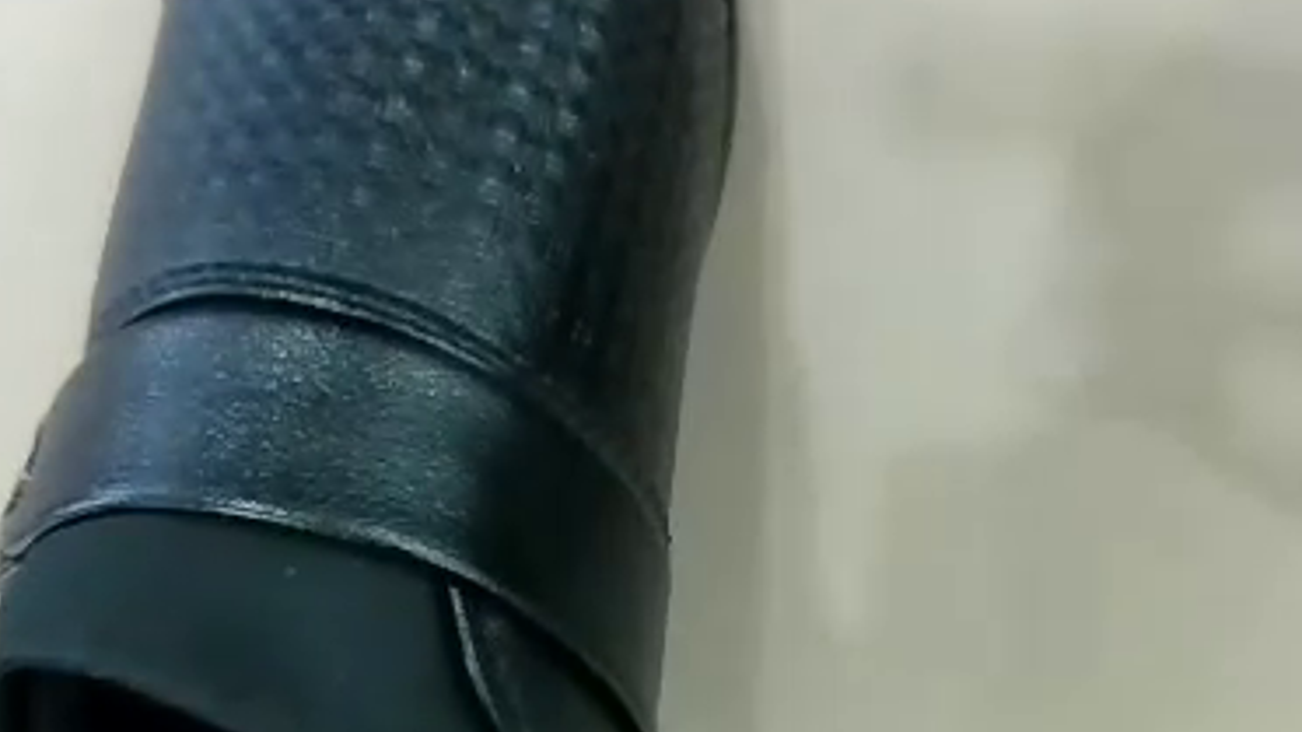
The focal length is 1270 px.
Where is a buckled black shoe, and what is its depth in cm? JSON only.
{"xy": [320, 674], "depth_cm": 9.7}
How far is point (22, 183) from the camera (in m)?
0.232
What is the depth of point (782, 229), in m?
0.191
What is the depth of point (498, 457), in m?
0.110
